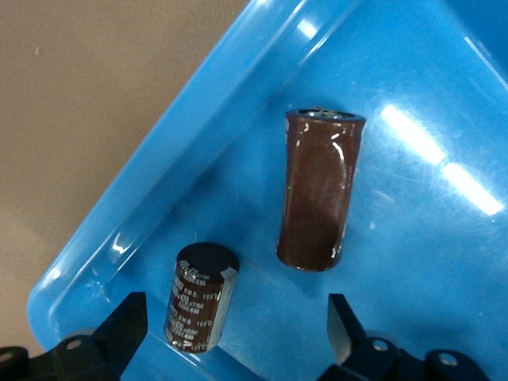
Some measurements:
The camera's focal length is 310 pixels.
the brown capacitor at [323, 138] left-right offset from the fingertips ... 33 mm right
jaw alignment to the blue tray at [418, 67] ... 73 mm right, 115 mm up
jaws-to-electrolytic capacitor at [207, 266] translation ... 12 mm left, 32 mm up, 22 mm back
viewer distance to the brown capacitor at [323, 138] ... 103 mm
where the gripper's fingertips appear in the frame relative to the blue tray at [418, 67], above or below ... below
